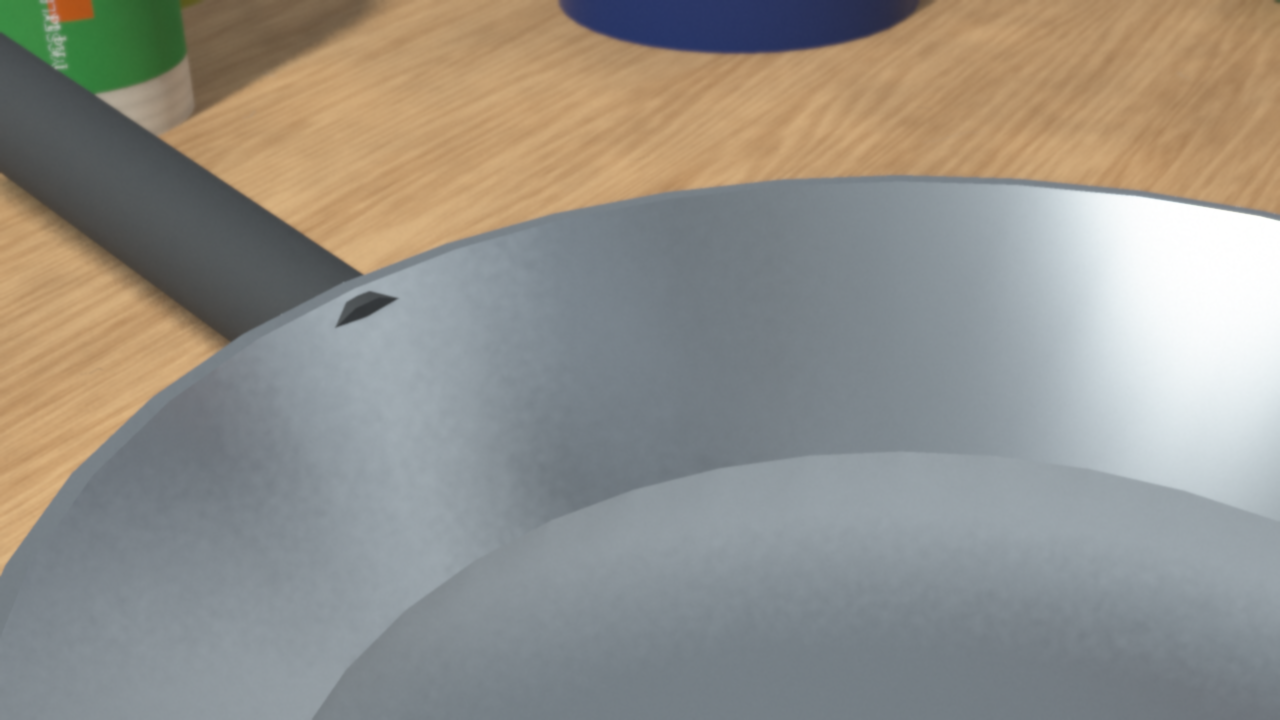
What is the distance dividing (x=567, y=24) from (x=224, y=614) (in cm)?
32.1

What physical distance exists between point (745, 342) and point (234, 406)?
0.307 ft

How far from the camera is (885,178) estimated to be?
0.322 m

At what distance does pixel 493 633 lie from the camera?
0.905 ft

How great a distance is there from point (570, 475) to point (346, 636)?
0.052 meters

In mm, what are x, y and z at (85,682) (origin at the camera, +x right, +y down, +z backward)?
(-67, 39, -220)

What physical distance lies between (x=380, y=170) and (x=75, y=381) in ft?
0.372

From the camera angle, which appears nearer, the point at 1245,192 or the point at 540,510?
the point at 540,510

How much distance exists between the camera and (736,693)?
0.861ft

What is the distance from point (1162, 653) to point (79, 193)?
0.635 feet

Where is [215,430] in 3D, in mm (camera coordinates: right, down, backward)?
(-61, 10, -262)

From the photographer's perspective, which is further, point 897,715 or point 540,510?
point 540,510

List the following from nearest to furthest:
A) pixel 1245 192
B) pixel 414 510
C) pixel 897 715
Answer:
pixel 897 715 < pixel 414 510 < pixel 1245 192

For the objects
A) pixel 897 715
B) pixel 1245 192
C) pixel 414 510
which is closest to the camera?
pixel 897 715

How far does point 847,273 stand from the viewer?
320 millimetres

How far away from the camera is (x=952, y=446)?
0.319 metres

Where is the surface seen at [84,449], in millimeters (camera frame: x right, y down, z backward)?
(-101, 16, -332)

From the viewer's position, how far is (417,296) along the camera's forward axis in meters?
0.294

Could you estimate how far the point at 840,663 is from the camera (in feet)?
0.880

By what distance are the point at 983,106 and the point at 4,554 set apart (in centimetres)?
27.9

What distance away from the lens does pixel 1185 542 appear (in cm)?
29.4

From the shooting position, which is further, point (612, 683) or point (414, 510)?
point (414, 510)

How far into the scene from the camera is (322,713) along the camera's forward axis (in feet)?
0.853
